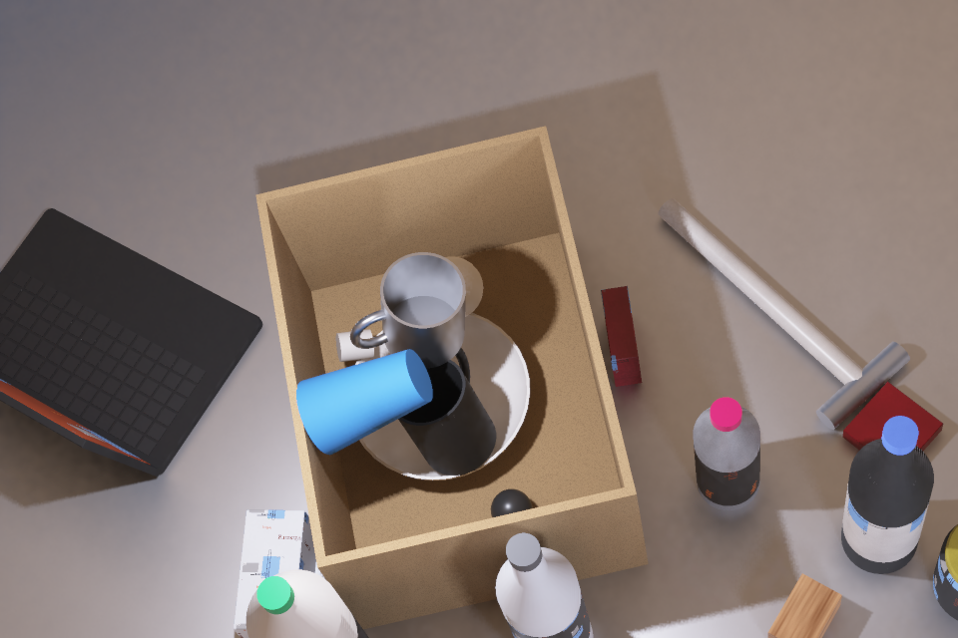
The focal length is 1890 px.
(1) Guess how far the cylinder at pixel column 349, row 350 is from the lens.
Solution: 197 centimetres.
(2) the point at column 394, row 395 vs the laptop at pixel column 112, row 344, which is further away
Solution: The laptop at pixel column 112, row 344.
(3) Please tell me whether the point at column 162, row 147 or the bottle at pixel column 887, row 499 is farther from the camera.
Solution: The point at column 162, row 147.
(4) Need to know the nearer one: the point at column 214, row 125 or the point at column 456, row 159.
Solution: The point at column 456, row 159.
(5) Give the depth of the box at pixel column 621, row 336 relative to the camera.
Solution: 195 centimetres.
